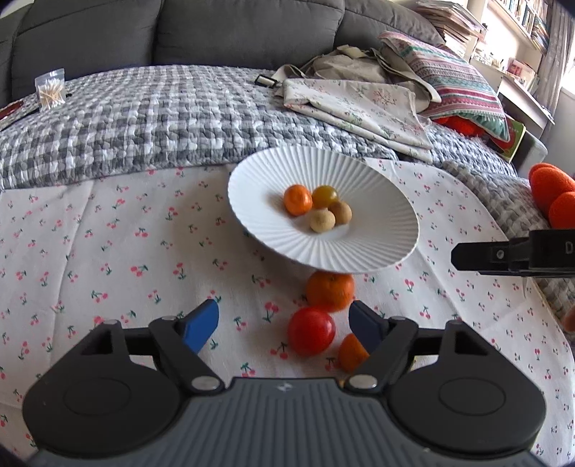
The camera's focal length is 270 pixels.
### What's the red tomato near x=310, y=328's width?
Approximately 3.7 cm.

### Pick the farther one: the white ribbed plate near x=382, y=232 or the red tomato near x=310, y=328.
The white ribbed plate.

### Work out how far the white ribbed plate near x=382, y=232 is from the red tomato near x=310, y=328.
Approximately 15.0 cm.

